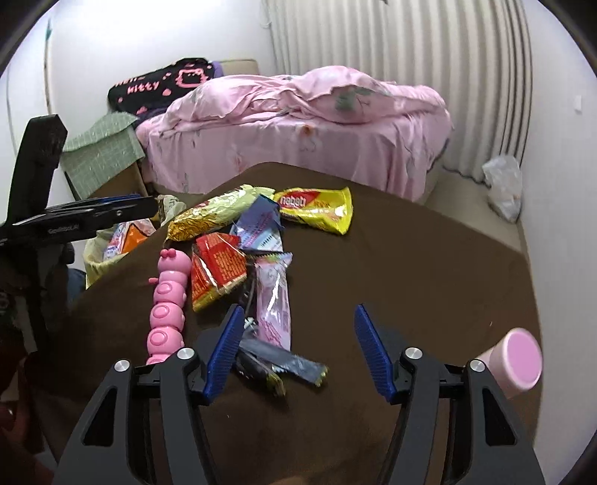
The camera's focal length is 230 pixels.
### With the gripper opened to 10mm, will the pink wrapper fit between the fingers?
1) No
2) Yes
1

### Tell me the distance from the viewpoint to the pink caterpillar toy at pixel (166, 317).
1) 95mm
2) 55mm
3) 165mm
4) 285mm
3

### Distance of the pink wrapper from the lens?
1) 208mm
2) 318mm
1

